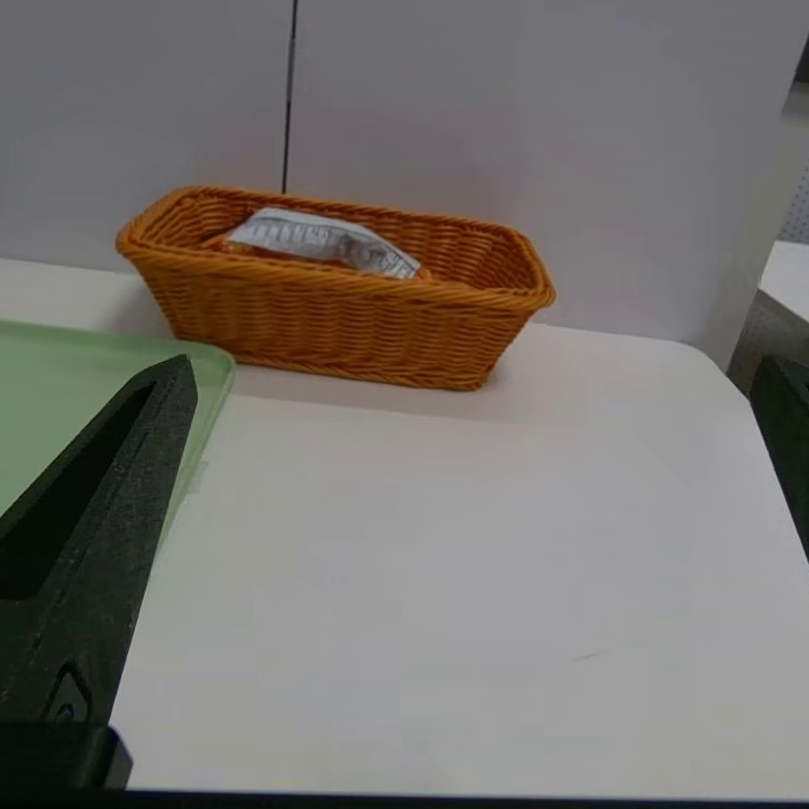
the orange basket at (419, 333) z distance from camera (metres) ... 0.490
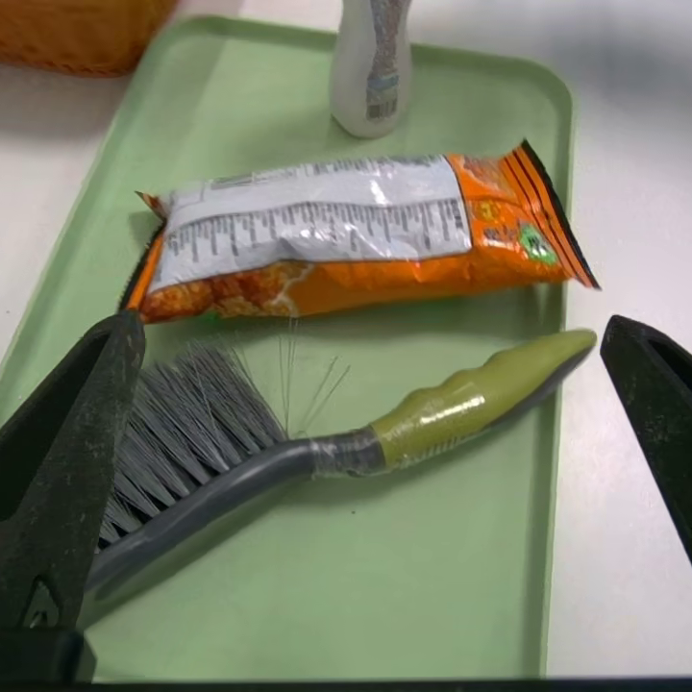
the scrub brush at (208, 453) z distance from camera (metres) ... 0.249
